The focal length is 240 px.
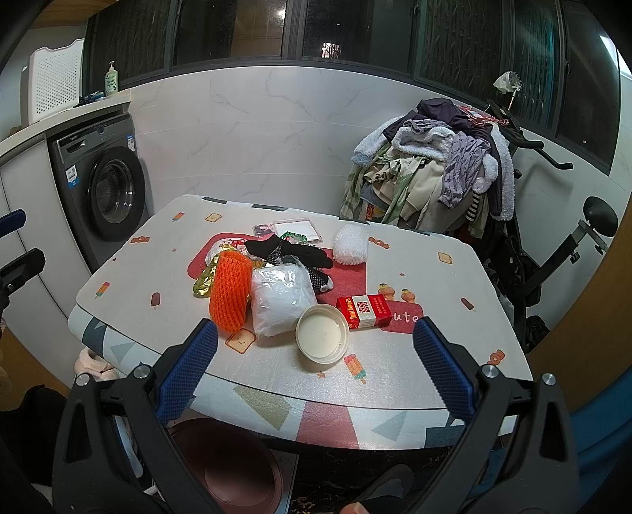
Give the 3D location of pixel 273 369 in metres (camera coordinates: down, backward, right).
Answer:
(0.172, -0.330, -0.063)

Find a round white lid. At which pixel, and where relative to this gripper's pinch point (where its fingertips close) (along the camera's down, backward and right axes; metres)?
(322,333), offset (0.094, -0.251, 0.009)

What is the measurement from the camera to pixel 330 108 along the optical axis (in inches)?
42.91

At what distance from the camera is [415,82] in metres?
1.08

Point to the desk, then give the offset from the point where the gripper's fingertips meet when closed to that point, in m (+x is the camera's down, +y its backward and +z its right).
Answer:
[435,277], offset (0.020, -0.394, 0.279)

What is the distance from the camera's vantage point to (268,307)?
346 millimetres

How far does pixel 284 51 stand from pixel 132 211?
1.19 meters

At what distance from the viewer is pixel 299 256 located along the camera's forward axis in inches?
17.63

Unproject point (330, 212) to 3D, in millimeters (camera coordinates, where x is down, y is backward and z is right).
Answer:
(-249, -1452, 86)

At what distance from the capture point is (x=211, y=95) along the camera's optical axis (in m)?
0.96

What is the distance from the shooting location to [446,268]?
553 mm

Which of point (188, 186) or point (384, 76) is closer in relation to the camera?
point (384, 76)

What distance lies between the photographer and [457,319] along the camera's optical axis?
16.64 inches

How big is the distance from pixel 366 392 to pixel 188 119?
1381 mm

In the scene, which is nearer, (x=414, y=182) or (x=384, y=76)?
(x=414, y=182)

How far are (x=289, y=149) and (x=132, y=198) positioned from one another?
91.5 cm

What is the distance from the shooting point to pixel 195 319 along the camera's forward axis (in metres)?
0.38

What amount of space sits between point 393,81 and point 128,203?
61.40 inches

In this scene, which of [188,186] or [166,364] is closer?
[166,364]
